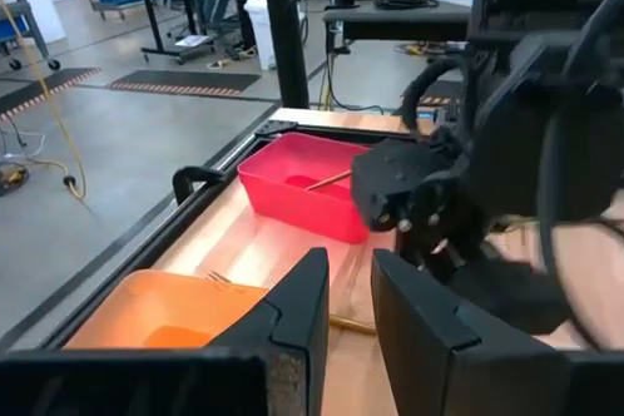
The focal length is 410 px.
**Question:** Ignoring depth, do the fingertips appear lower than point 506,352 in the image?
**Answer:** No.

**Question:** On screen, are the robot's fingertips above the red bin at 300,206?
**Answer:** No.

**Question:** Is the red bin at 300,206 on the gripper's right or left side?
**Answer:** Left, judging by the image.

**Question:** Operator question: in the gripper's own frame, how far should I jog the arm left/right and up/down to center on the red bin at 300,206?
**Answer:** The gripper should go 27 millimetres to the left and 125 millimetres down.

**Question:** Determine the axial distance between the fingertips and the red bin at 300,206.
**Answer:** 359 millimetres.

